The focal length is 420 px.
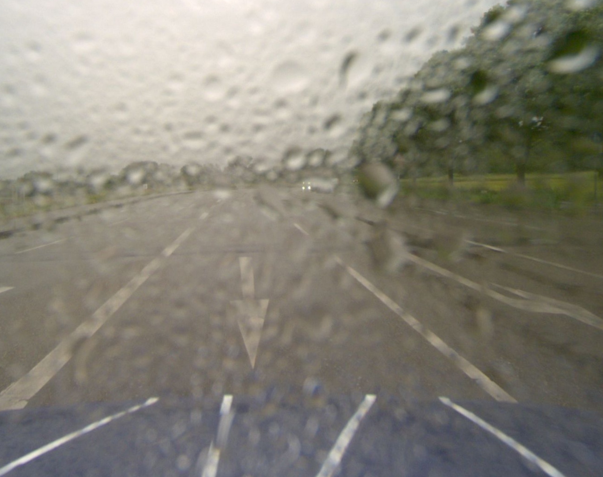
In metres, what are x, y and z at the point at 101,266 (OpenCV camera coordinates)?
(-4.13, 0.58, 8.17)

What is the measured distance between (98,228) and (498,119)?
23.2 meters

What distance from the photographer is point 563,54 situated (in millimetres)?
19594

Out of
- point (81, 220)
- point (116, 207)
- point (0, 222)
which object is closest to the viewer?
point (0, 222)

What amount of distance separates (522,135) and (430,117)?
26.2ft

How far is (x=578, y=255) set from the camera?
927 cm

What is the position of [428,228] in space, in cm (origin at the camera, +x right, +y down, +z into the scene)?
(354, -37, 1339)

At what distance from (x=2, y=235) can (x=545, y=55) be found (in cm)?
2378

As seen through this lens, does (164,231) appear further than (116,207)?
No

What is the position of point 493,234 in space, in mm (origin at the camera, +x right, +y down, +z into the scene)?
(4859, -198, 12271)

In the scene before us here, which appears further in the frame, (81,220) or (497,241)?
(81,220)

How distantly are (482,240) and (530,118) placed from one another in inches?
741

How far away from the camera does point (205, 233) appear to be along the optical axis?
13.0 m

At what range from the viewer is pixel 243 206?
78.3ft

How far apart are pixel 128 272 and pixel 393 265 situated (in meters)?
4.89

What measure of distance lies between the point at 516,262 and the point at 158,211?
17.8 m

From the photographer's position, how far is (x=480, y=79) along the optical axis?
2522cm

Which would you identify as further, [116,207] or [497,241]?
[116,207]

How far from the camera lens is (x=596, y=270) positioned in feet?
26.0

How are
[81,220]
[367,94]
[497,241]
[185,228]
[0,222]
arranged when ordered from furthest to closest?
[367,94] > [81,220] > [0,222] > [185,228] > [497,241]

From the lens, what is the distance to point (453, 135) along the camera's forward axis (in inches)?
1348

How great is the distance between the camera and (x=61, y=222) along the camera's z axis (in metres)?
17.4

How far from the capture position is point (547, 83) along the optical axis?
19620 mm
